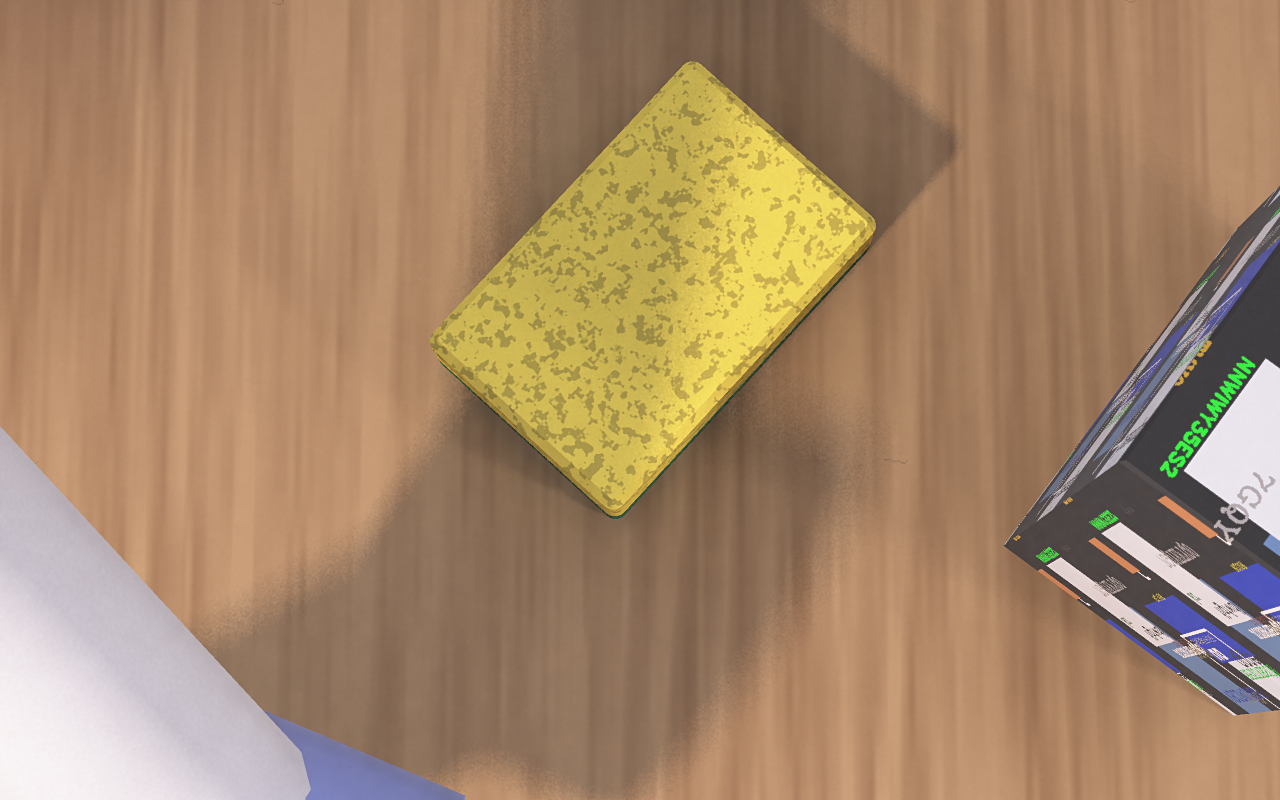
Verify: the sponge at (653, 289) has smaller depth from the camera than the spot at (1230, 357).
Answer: Nope.
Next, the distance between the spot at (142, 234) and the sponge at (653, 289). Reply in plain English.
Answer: Approximately 4.8 inches.
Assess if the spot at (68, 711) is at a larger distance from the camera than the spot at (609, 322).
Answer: Nope.
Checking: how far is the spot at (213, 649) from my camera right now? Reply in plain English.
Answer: 25.2 inches or so.
